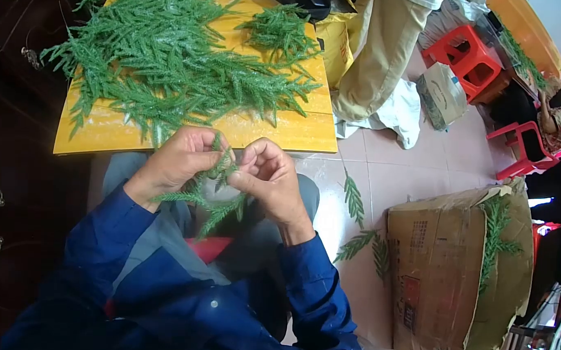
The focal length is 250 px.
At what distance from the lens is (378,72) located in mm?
802

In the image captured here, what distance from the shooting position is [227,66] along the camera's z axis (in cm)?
43.6

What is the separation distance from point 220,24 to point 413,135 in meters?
1.067

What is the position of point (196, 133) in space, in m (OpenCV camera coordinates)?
(-0.107, -0.055, 0.308)

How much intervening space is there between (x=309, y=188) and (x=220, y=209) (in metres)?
0.226

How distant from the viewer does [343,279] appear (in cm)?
96.6

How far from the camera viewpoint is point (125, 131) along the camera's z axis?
41.0 cm

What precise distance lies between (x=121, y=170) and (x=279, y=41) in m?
0.411

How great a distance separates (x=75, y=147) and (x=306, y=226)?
456 mm

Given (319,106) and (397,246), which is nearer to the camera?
(319,106)

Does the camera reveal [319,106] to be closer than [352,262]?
Yes

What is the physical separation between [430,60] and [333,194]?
1261 mm

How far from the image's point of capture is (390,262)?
3.331ft

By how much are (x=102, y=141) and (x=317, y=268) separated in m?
0.449

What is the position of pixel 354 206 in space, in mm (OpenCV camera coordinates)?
(320, 128, 1041)

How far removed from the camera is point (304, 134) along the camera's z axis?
491mm

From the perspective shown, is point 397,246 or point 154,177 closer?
point 154,177

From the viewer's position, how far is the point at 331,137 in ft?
1.654

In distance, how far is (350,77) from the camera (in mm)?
970

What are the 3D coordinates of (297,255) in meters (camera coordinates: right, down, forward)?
(0.027, 0.117, 0.358)

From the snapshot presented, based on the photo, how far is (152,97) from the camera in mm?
427

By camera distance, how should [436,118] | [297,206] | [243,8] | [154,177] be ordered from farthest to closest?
[436,118]
[243,8]
[297,206]
[154,177]

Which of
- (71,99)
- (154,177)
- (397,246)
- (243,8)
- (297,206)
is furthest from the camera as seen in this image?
(397,246)
